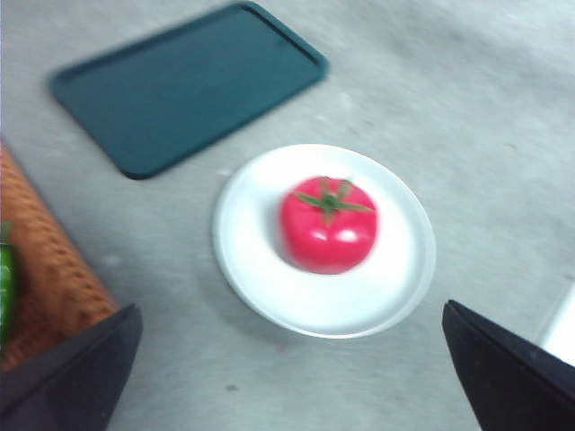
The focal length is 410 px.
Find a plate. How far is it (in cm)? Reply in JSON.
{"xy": [356, 303], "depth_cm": 33.2}
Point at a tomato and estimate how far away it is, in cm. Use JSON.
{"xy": [328, 215], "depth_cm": 29.9}
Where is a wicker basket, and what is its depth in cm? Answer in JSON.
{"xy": [63, 298], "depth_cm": 25.4}
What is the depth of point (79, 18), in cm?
46.7
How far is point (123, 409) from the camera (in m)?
0.272
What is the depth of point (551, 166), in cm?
45.5
